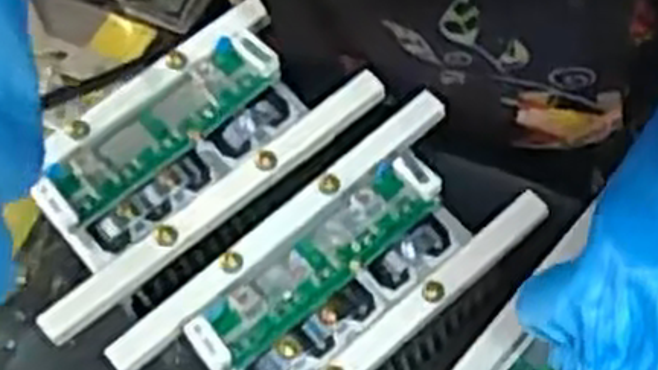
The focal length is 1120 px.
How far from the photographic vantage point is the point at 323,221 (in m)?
0.49

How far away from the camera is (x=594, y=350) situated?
0.33 metres

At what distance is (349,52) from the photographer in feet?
1.65

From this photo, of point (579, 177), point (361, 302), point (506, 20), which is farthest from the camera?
point (579, 177)

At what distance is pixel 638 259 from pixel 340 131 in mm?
216

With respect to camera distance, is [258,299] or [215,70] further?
[215,70]

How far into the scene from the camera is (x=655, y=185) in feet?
1.12

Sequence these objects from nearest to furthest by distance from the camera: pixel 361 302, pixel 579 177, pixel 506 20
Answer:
pixel 506 20 → pixel 361 302 → pixel 579 177

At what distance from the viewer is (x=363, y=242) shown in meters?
0.48

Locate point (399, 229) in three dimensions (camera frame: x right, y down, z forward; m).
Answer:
(0.031, 0.019, 0.486)

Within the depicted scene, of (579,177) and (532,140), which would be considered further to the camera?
(579,177)

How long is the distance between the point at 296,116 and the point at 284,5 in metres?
0.05

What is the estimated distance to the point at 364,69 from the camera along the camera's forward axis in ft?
1.70

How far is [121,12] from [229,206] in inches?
6.82

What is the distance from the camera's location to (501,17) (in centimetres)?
43.1

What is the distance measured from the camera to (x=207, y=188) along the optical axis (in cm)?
50.7

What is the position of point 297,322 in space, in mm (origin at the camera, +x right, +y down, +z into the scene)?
(-13, 58, 473)

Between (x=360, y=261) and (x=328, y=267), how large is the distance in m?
0.01

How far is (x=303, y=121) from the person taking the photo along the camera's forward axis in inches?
20.19

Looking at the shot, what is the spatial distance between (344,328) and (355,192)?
2.37 inches

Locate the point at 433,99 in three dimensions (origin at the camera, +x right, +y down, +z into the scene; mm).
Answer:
(48, -39, 509)

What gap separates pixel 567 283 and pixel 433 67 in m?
0.16

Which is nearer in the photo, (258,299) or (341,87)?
(258,299)
